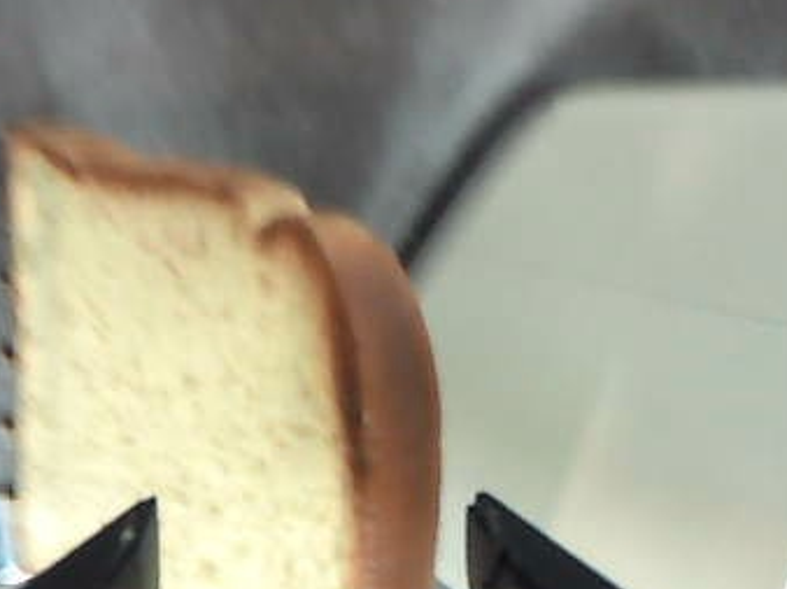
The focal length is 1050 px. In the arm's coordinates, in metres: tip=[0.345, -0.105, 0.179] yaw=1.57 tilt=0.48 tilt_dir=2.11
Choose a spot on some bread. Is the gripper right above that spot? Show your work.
Bread: at (222, 338)
Spot straight below the gripper: (180, 436)
Error right in the image ≈ 0.004 m
Error up in the image ≈ 0.018 m
Image right, in the arm's axes = (cos(yaw), sin(yaw)) = (cos(1.57), sin(1.57)) = (0.001, 1.000)
Image up, in the arm's axes = (-sin(yaw), cos(yaw)) = (-1.000, 0.001)
Move = error right · image right + error up · image up = 0.004 · (0.001, 1.000) + 0.018 · (-1.000, 0.001) = (-0.018, 0.004) m
New position = tip + move = (0.345, -0.105) + (-0.018, 0.004) = (0.327, -0.101) m
Length of the move = √((-0.018)² + 0.004²) = 0.018 m
Lined up (within 0.02 m)? 0.018 < 0.02, so yes
